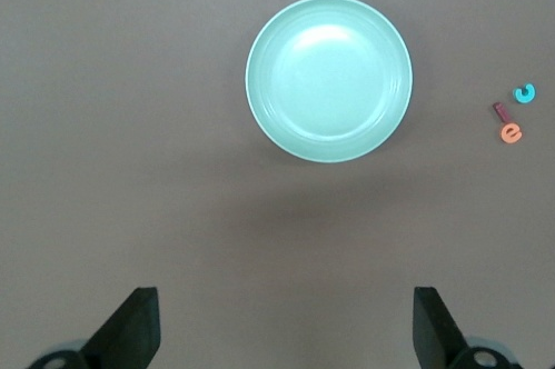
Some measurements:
Find: distance between gripper tips and the plate at 329,70. (in cm) Answer in JSON. Answer: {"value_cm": 38.9}
